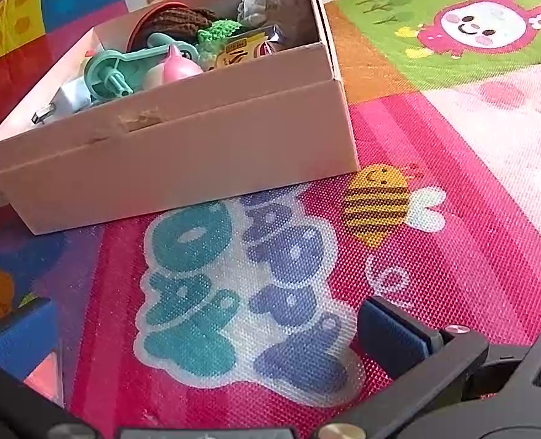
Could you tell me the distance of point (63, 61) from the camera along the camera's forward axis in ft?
1.004

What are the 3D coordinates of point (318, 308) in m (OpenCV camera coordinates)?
(0.018, 0.033, 0.168)

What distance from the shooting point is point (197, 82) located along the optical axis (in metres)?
0.189

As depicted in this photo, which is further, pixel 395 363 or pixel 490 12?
pixel 490 12

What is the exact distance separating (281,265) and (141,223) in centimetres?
8.9

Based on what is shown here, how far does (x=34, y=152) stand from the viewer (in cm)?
21.5

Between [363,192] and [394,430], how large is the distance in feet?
0.497

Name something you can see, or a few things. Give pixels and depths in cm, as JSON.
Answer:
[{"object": "play mat", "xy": [477, 245], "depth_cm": 16.8}, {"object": "pink box", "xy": [188, 153], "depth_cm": 21.2}]

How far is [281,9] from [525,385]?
286 millimetres

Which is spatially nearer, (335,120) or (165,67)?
(335,120)

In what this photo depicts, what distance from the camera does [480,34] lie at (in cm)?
29.9

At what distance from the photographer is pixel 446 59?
0.950ft

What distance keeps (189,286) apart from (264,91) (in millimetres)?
89

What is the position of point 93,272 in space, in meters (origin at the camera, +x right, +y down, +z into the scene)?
(-0.089, 0.028, 0.220)

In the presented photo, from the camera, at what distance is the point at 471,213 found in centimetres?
18.1

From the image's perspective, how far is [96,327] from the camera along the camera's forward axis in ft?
0.627

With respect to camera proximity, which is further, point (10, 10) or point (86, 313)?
point (10, 10)

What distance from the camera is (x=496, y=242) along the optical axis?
0.544ft
